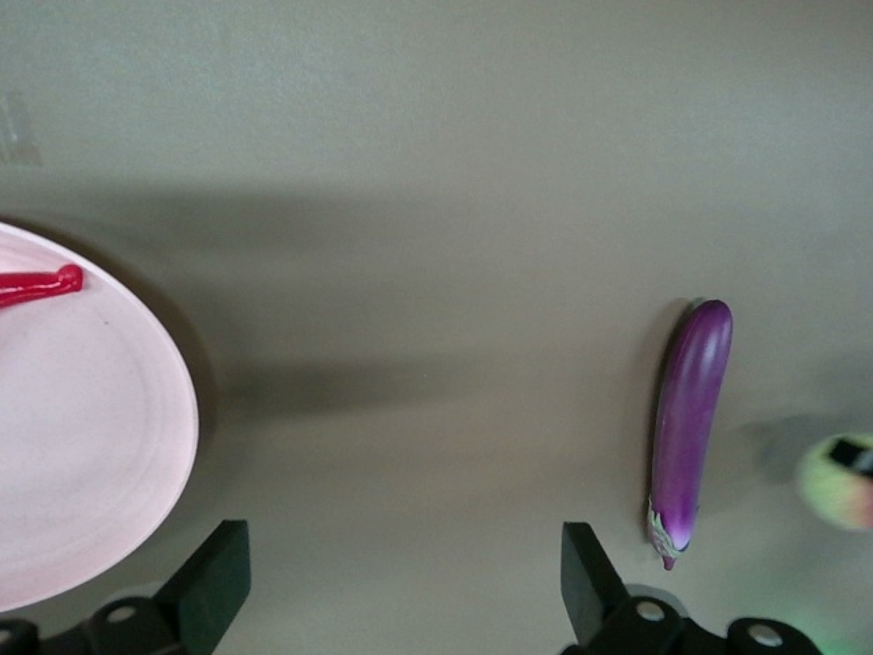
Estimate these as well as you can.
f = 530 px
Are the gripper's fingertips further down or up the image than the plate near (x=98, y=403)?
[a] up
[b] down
[b]

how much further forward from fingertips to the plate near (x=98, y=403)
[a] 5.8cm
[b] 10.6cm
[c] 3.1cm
[b]

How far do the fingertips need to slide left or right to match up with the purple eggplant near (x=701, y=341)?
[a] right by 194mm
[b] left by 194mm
[a]

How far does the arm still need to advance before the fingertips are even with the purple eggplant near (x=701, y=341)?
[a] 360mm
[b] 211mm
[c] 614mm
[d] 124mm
[b]

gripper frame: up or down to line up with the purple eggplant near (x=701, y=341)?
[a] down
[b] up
[b]

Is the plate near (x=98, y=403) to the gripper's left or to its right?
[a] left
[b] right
[a]

